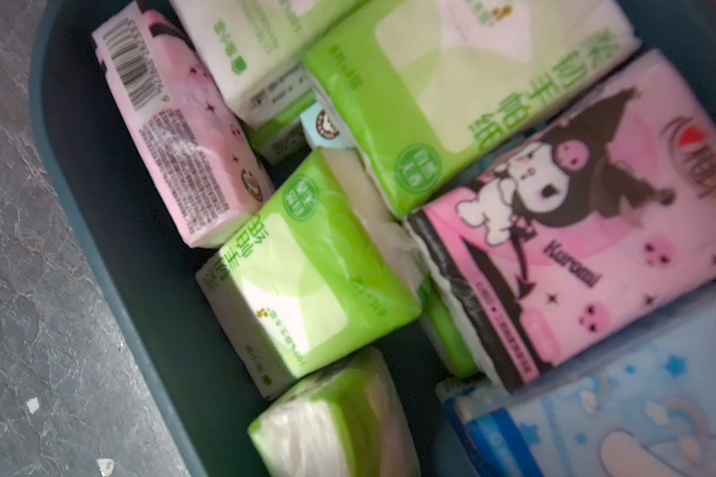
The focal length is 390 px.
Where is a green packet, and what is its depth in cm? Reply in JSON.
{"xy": [491, 31], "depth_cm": 10.2}
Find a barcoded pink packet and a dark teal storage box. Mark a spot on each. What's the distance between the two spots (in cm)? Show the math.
Barcoded pink packet: at (211, 180), depth ≈ 11.8 cm
Dark teal storage box: at (126, 228), depth ≈ 12.7 cm
Gap across the image ≈ 3.3 cm
Depth gap = 12.7 − 11.8 = 0.9 cm
Total distance = √(gap across the image² + depth gap²) = √(3.3² + 0.9²) = 3.4 cm
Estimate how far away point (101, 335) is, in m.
0.187
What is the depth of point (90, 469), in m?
0.186
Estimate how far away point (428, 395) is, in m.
0.154
